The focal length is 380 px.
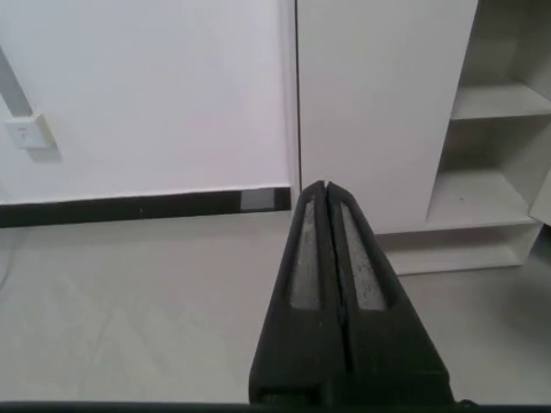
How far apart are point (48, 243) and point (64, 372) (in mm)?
306

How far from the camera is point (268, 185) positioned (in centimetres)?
80.5

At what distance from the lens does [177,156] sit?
757mm

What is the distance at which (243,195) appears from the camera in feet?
2.656

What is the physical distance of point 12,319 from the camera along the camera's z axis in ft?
2.166

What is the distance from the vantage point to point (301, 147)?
51.0 cm

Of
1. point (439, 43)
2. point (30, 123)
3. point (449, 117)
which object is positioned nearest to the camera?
point (439, 43)

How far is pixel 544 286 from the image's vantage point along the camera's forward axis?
2.183ft

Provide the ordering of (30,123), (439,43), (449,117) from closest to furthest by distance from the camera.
(439,43), (449,117), (30,123)

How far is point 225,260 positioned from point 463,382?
1.495 feet

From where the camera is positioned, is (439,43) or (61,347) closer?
(439,43)

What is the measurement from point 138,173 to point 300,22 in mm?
495

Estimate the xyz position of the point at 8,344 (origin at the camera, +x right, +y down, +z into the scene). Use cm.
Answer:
(-44.0, 22.9, 62.5)

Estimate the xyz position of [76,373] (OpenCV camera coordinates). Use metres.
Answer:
(-0.308, 0.258, 0.581)

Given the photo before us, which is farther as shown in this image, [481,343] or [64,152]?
[64,152]

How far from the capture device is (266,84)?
0.681 metres

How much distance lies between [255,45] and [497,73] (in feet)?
1.468

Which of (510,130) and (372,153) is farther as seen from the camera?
(510,130)

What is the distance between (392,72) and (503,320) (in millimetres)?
466

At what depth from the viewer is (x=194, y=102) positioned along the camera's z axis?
69.7 cm

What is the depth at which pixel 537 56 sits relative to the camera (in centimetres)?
57.6

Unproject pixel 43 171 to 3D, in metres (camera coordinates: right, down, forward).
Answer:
(-0.465, -0.070, 0.763)

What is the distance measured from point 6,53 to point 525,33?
0.870 metres
